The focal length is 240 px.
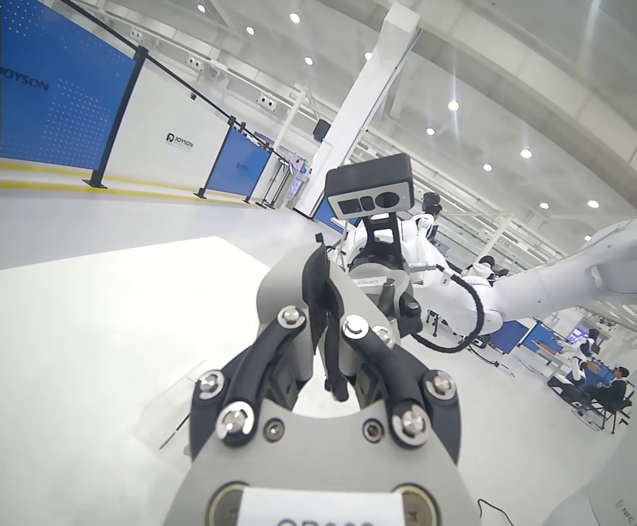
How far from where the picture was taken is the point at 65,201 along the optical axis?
1598 millimetres

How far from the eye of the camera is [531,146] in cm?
402.1

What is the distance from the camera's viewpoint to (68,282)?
336mm

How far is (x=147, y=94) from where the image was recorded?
204.1 cm

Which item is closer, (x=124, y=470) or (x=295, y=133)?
(x=124, y=470)

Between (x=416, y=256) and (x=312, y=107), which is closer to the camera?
(x=416, y=256)

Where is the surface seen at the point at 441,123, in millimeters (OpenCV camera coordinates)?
(2414, -2881, 4773)

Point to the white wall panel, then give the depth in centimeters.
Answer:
(180, 142), 265.6 centimeters

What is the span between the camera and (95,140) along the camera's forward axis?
1.825 meters

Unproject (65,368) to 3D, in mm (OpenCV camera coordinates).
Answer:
(-282, 115, 239)

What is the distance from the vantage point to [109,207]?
186.7cm

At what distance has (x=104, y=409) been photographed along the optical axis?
22.9cm

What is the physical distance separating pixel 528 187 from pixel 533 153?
0.939 metres

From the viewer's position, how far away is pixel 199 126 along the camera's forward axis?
2762mm

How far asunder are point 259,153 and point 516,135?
4.559 m

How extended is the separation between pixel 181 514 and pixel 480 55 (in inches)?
184.94

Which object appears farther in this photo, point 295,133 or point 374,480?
point 295,133

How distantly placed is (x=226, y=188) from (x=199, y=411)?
4206mm
